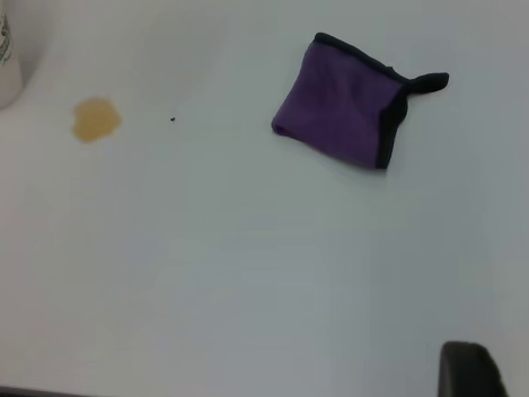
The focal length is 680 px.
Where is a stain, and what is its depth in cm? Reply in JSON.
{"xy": [96, 116], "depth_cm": 59.6}
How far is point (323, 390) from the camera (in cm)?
48.1
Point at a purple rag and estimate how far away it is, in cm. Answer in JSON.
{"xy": [344, 108], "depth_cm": 59.4}
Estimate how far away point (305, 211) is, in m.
0.552
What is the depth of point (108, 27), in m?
0.648
